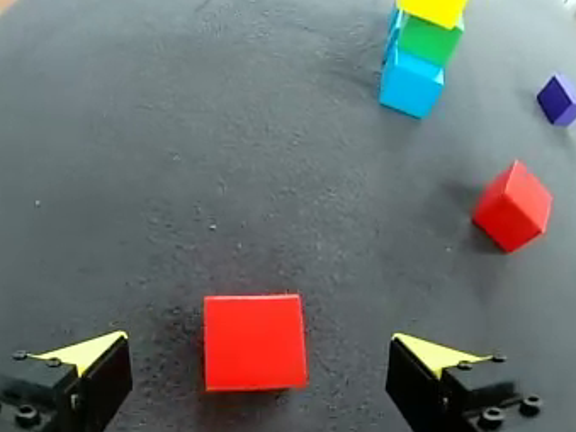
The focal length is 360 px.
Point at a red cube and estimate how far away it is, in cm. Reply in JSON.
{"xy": [254, 337], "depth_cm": 10.4}
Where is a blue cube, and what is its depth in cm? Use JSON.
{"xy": [413, 82], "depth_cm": 17.4}
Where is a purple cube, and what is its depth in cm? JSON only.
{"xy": [553, 102], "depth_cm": 21.1}
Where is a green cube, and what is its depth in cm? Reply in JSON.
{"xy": [423, 39], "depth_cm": 16.4}
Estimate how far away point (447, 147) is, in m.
0.19
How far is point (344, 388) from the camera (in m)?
0.12
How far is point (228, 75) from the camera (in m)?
0.19
